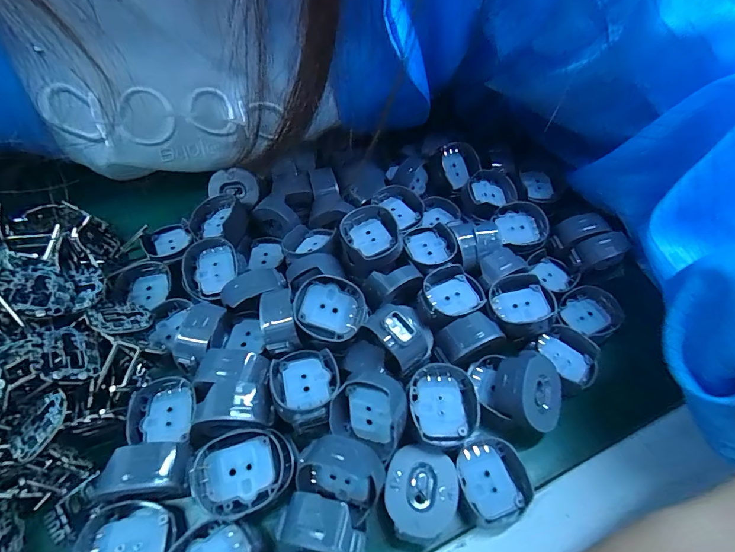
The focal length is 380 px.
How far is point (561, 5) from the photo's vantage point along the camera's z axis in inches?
6.18

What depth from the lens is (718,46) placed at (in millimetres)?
140

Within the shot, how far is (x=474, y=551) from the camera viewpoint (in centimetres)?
13.2

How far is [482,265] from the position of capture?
178 millimetres

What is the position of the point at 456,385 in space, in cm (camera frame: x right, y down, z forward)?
(3.4, 4.2, 14.4)

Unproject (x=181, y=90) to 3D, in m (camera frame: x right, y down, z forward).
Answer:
(-0.091, -0.091, 0.186)

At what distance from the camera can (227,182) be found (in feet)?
0.683

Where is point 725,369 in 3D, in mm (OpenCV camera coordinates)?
(103, 27, 108)

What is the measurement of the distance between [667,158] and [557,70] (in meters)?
0.063

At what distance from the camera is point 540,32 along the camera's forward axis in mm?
171

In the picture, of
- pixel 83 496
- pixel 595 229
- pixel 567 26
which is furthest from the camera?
pixel 595 229

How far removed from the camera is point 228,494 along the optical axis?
0.126 metres

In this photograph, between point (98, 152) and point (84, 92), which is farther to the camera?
point (98, 152)

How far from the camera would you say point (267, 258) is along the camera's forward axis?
0.197 meters

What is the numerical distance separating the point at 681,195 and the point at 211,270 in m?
0.200

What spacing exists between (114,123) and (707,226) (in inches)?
10.44

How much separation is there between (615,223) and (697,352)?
0.319ft

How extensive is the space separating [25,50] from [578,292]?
0.859 ft

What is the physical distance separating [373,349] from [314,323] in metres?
0.026

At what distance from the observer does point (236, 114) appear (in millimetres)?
194

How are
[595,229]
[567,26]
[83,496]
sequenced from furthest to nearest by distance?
[595,229] > [567,26] > [83,496]

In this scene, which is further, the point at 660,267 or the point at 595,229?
the point at 595,229

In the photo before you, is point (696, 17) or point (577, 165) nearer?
point (696, 17)
